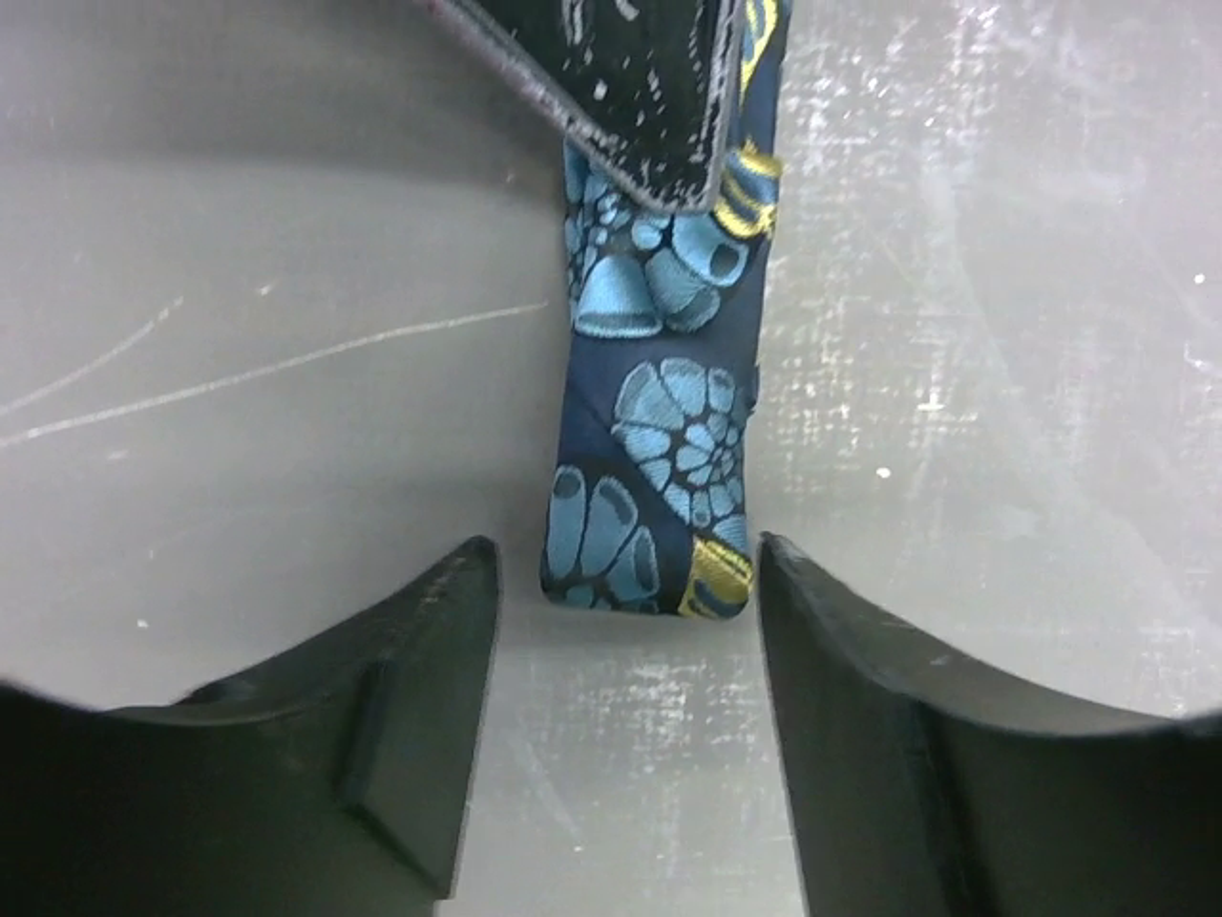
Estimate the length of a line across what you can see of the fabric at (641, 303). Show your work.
Real size ≈ 3.5 cm
Opposite edges: (572, 299), (761, 310)
Size in the image = √((761 − 572)² + (310 − 299)²) = 189 px
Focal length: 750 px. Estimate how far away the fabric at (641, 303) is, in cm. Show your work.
Depth = focal length × real size ÷ size in the image = 750 × 3.5 ÷ 189 = 13.9 cm
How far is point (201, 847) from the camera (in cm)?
5.4
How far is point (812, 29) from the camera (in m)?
0.139
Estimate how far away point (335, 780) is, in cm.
6.9
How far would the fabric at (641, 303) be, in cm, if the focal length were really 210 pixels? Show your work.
Depth = focal length × real size ÷ size in the image = 210 × 3.5 ÷ 189 = 3.9 cm
